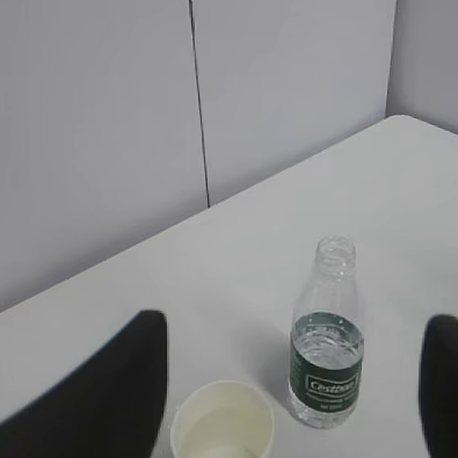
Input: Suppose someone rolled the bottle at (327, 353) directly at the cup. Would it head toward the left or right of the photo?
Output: left
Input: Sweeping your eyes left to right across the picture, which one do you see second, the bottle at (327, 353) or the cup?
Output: the bottle
